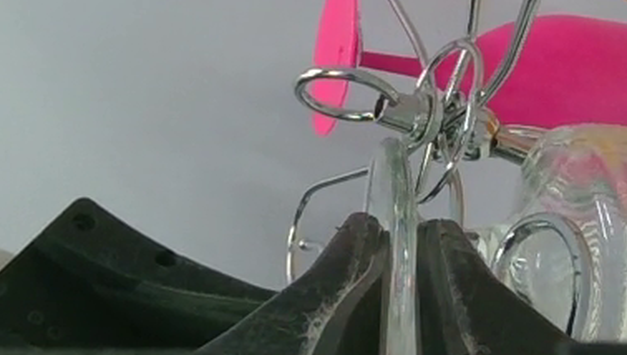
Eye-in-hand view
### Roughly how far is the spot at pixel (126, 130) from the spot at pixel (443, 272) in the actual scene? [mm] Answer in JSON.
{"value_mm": 488}

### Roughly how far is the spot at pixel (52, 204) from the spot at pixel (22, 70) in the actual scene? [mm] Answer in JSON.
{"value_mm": 110}

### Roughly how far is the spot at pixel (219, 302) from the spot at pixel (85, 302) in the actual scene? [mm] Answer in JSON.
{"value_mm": 47}

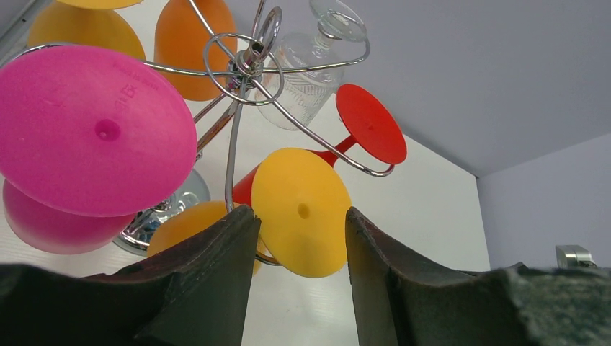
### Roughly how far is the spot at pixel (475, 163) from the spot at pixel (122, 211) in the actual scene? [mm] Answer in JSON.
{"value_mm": 1070}

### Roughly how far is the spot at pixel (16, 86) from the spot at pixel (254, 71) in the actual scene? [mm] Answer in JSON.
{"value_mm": 118}

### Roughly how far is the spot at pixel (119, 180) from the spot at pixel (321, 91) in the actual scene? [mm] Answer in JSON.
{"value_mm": 209}

